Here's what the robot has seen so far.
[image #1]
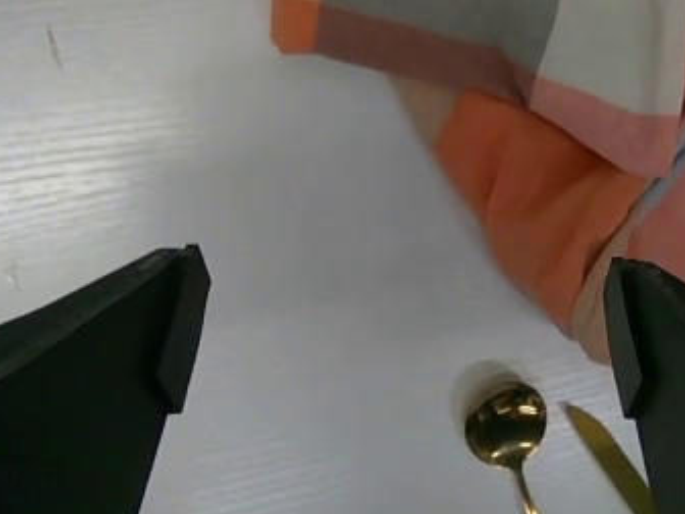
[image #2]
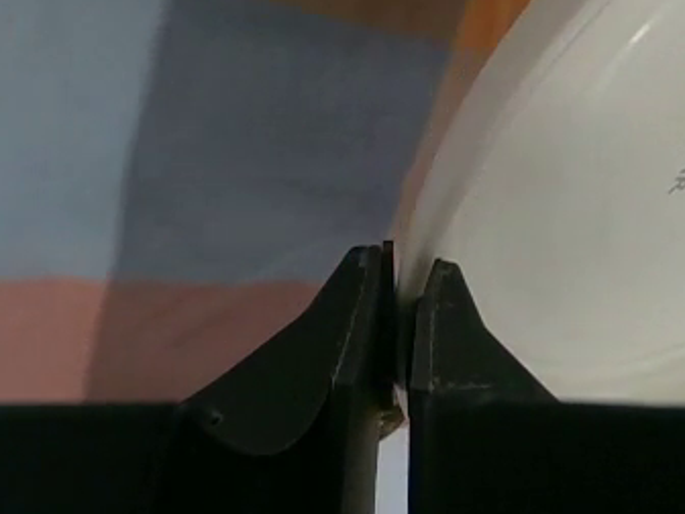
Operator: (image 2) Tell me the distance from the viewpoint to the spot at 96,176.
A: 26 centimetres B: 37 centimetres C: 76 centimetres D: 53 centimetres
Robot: A
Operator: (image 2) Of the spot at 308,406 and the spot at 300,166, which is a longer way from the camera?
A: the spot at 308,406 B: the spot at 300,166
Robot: B
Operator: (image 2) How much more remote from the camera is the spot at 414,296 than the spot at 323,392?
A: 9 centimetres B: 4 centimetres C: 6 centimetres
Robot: B
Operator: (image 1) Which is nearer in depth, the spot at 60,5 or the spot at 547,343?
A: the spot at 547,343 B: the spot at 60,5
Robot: B
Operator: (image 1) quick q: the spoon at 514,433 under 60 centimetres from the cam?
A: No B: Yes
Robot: B
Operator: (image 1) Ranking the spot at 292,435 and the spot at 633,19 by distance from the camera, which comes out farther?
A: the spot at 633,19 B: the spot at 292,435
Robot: B
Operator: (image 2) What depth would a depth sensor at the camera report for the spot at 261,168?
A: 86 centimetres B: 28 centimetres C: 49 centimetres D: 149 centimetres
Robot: B
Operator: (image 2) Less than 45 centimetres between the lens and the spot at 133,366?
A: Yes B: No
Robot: A
